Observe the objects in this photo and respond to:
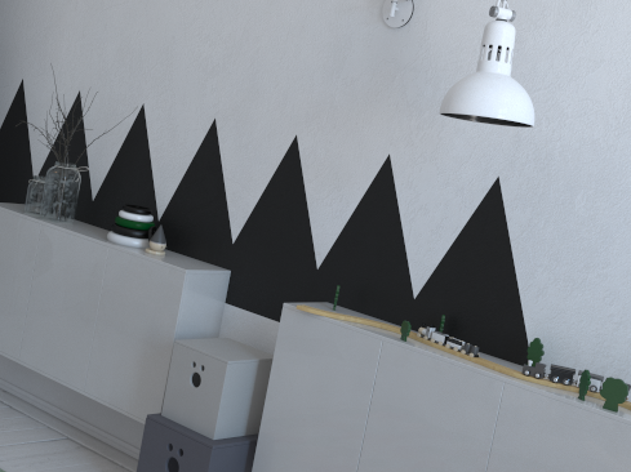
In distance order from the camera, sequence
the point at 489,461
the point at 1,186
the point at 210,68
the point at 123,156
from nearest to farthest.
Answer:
the point at 489,461 → the point at 210,68 → the point at 123,156 → the point at 1,186

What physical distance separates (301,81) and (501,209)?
710 millimetres

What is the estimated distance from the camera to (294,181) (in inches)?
122

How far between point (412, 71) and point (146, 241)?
97 cm

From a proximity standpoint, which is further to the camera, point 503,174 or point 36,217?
point 36,217

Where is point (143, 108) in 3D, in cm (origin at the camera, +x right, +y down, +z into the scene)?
(-53, -39, 348)

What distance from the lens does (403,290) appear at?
9.37ft

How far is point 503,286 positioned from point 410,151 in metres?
0.42

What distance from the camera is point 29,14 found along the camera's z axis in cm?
386

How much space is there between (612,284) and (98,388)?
1.53 m

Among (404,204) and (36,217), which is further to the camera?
(36,217)

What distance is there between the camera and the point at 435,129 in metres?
2.81

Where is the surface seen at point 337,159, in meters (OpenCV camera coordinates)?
(0.06, -0.20, 3.00)

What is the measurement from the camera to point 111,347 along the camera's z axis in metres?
3.27

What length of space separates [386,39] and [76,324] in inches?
49.5

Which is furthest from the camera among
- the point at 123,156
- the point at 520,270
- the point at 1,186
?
the point at 1,186

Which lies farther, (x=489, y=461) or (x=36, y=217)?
(x=36, y=217)

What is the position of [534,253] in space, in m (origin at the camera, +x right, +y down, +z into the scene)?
(0.50, 0.04, 2.63)

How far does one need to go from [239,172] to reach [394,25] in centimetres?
64

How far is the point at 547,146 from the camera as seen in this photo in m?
2.62

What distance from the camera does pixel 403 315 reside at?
9.36 ft

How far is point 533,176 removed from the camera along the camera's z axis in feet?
8.66

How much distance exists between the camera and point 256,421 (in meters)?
3.00
